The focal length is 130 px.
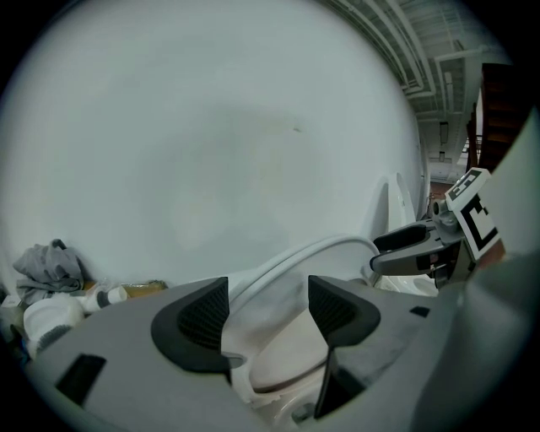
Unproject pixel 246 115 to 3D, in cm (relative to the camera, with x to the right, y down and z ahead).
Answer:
(-5.5, -24.7, 26.5)

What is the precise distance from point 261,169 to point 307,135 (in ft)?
0.621

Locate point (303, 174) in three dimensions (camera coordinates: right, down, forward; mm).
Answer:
(101, -121, 359)

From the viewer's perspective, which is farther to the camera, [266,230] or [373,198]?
[373,198]

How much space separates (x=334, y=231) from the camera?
46.9cm

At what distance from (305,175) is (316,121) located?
193mm

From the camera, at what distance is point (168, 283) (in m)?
0.260

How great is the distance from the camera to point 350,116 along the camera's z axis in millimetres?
404

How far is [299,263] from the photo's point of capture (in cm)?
11.2

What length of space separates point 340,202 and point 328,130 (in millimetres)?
265

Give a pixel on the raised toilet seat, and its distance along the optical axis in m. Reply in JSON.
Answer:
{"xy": [287, 261], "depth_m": 0.110}

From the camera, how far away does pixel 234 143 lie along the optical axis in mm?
269

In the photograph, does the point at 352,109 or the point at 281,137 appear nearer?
the point at 281,137

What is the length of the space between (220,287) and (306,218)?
13.98 inches

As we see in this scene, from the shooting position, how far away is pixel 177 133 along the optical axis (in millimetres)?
215

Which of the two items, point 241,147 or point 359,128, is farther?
point 359,128

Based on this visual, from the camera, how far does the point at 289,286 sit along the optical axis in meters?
0.101

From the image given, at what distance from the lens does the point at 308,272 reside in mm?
115
